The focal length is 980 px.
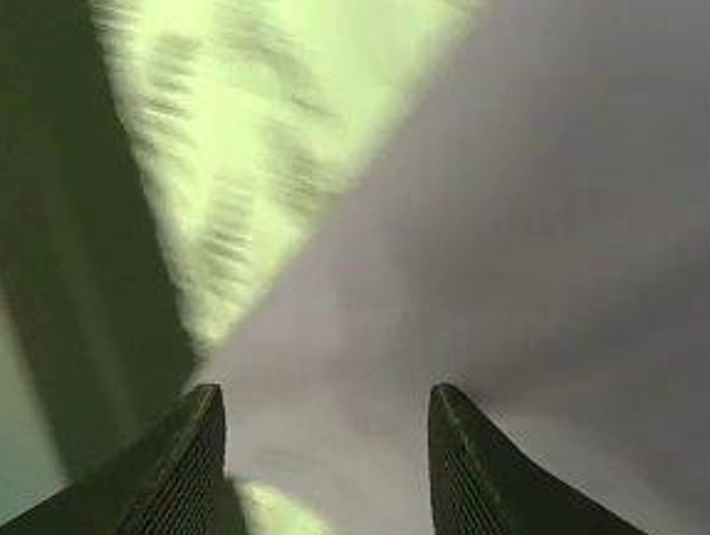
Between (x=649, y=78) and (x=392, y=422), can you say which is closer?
(x=649, y=78)

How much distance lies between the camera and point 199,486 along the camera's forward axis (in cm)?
12.0

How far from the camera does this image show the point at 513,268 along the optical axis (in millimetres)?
161

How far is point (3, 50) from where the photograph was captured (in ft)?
0.889

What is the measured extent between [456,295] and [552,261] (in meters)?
0.024

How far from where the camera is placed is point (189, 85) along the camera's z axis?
0.211 meters

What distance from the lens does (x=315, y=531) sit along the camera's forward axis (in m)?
0.239

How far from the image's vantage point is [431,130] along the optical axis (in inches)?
6.45

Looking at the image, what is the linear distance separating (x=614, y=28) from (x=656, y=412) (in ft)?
0.192

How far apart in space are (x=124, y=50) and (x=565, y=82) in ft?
0.393

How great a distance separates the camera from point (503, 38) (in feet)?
0.481

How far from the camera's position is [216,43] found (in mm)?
198

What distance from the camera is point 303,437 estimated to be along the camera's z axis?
228mm

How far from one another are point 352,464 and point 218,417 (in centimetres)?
7.6

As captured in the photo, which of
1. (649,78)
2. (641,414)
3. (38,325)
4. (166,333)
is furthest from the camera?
(38,325)

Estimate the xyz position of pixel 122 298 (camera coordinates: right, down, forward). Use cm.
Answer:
(-6.5, 0.9, 27.2)

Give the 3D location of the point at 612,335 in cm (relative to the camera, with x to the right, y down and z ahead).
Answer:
(4.0, 1.1, 15.2)

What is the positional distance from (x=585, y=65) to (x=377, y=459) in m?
0.104

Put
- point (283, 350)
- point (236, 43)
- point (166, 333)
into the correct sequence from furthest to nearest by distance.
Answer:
point (166, 333), point (283, 350), point (236, 43)

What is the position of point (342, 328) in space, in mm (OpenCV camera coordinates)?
(-3, 13, 201)

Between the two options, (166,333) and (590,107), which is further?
(166,333)

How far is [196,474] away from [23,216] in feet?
0.679

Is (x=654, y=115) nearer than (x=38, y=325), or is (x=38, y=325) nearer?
(x=654, y=115)
